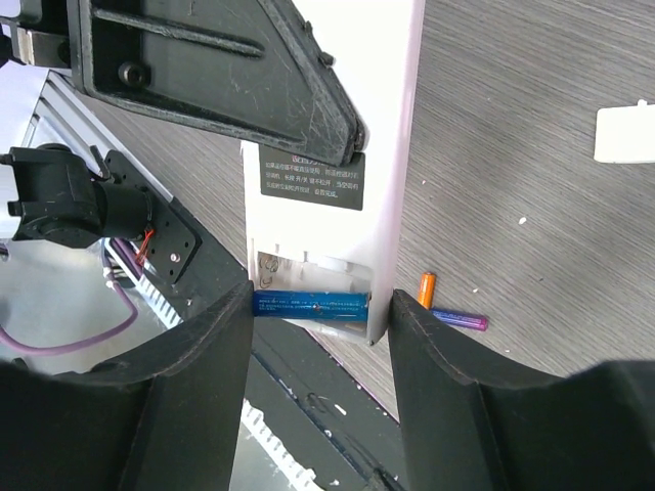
What's the camera depth reading for the spot at pixel (301, 186)? -> I'd estimate 12.3 cm.
Say the depth of the spot at pixel (446, 26). -> The depth is 31.6 cm.
What's the distance from my viewpoint to the spot at pixel (383, 222)? -> 11.6 cm.
Is the spot at pixel (86, 319) more distant from the camera than 110 cm? -> no
Tell me which of the spot at pixel (546, 264) and the spot at pixel (600, 390) sits nearer to the lens. -> The spot at pixel (600, 390) is closest.
Depth reading at the spot at pixel (276, 180)? -> I'd estimate 12.6 cm.
